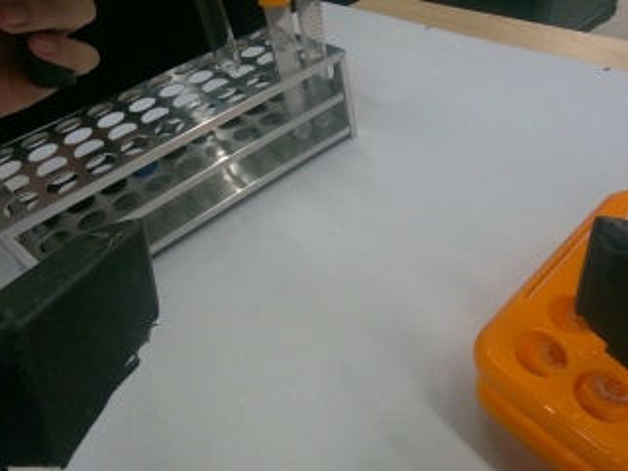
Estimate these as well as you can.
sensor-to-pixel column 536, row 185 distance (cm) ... 27.4
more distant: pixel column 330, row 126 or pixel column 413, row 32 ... pixel column 413, row 32
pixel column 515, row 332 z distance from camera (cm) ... 15.7
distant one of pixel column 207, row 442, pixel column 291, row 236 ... pixel column 291, row 236
